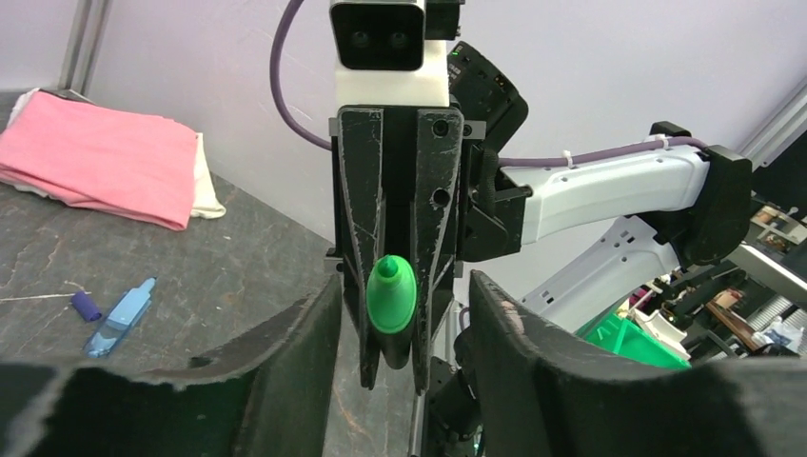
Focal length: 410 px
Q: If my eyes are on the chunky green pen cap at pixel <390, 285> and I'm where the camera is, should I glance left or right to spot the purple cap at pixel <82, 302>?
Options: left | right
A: left
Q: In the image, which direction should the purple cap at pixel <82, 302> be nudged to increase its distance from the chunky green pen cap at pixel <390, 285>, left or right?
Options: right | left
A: left
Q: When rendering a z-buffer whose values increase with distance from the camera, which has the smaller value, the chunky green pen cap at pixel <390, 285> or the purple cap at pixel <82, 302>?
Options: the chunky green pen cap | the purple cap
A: the chunky green pen cap
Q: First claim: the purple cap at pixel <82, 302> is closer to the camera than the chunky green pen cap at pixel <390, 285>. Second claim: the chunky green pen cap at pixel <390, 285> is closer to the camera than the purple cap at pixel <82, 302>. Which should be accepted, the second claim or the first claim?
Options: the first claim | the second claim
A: the second claim
